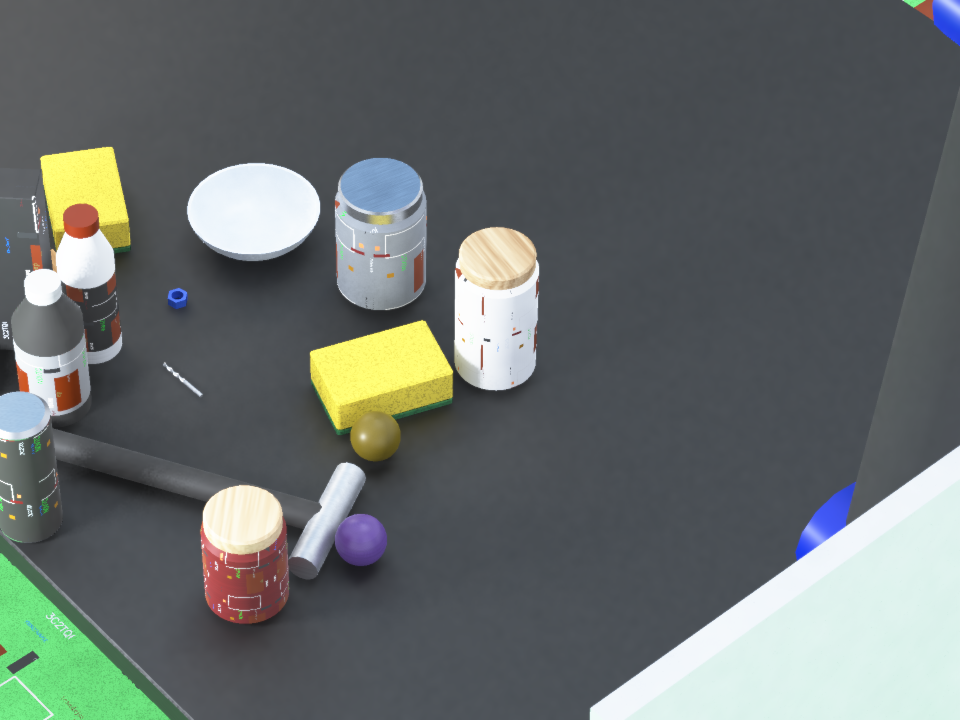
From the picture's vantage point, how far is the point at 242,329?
2.806 metres

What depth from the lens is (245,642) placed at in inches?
100.84

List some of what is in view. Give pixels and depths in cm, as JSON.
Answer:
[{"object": "bowl", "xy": [253, 211], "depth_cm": 290.6}, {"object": "sponge", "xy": [381, 375], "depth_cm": 271.5}]

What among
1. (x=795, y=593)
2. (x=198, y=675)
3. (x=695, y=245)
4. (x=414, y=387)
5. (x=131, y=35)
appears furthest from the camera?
(x=131, y=35)

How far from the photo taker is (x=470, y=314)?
269.6 centimetres

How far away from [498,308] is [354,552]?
0.815ft

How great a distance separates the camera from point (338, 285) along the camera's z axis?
111.60 inches

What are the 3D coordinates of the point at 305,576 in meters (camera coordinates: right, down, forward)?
(-0.143, 0.177, 2.605)

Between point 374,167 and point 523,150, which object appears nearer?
point 374,167

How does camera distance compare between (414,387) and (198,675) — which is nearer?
(198,675)

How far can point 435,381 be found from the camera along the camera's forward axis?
8.918ft

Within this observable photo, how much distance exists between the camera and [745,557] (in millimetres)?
2631

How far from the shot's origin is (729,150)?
9.772 ft

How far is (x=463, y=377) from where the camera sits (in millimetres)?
2759

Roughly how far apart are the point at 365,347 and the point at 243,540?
0.294m

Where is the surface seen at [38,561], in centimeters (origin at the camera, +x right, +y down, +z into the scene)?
(-36.3, 16.6, 261.7)

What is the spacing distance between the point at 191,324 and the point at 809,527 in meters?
0.680

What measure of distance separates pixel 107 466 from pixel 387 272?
30.8cm
